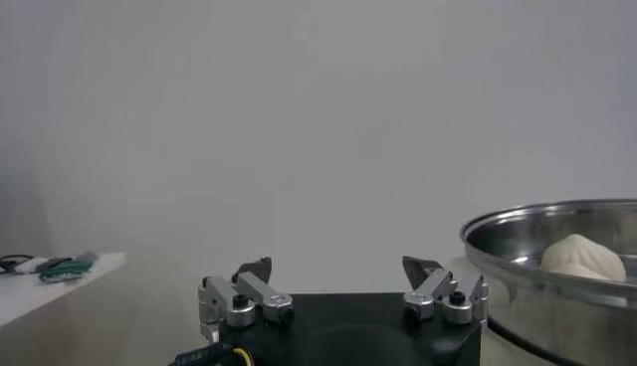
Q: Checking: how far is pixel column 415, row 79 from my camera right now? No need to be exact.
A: 62 cm
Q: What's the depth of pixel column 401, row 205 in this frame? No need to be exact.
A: 64 cm
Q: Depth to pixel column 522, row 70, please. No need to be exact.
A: 60 cm
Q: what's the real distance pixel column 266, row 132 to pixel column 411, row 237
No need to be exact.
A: 35 cm
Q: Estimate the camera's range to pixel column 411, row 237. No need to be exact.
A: 65 cm
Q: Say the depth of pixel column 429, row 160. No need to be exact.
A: 63 cm
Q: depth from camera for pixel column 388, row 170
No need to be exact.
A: 64 cm
